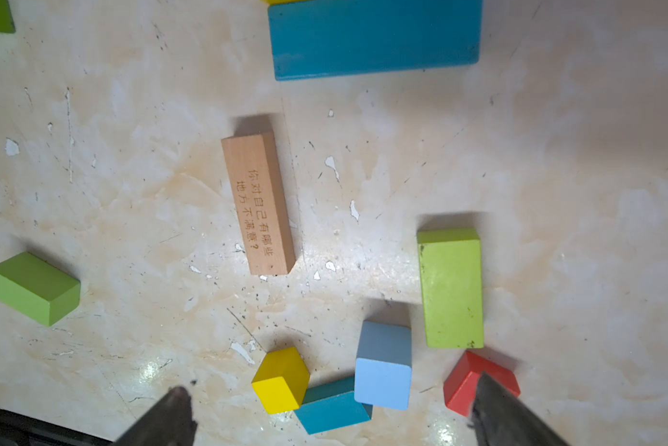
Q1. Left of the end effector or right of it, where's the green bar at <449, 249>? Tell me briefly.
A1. For the green bar at <449, 249>, it's right.

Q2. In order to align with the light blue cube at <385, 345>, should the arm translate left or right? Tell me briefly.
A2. Right, judging by the image.

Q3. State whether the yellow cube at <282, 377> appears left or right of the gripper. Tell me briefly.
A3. Left, as far as I can tell.

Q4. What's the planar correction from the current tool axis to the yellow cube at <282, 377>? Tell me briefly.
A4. Shift 3.4 cm left and 8.3 cm down.

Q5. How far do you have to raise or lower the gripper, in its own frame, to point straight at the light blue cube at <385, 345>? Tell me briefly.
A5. The gripper should go 5.5 cm down.

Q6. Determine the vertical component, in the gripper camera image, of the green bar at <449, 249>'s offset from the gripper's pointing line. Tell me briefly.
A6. You need 0.3 cm up.

